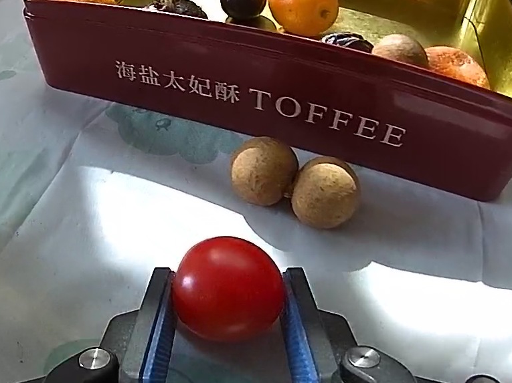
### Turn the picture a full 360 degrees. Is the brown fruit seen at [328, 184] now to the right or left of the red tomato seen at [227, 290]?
Right

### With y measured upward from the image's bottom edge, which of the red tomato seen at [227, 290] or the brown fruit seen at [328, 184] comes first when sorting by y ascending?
The red tomato

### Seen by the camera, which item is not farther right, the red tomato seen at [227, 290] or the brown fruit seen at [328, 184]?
The red tomato

